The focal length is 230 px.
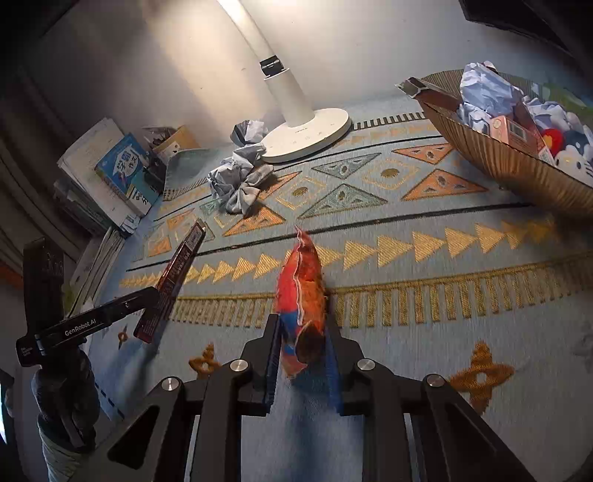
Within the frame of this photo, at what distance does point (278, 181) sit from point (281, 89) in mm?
167

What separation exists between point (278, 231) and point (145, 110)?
1.775 feet

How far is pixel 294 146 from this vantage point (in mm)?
293

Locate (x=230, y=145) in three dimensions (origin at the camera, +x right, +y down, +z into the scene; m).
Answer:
(-0.164, -0.278, 0.476)

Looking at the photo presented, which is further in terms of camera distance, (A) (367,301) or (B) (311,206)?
(B) (311,206)

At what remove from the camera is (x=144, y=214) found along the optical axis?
512mm

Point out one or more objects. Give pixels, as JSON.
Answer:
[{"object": "brown ribbed basket", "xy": [508, 159]}]

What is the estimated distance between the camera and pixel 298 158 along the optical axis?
0.300 m

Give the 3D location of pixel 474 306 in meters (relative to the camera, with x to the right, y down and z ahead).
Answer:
(0.110, 0.027, 0.112)

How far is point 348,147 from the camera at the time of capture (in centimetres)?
26.7

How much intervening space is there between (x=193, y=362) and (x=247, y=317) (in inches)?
2.75

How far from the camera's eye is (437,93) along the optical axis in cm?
12.7

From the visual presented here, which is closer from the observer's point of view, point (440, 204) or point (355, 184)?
point (440, 204)

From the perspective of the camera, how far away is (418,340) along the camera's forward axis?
0.119 metres

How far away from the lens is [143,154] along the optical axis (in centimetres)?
48.8

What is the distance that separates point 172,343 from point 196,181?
37.3 cm

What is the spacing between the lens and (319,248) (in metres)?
0.192

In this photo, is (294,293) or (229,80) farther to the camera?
(229,80)
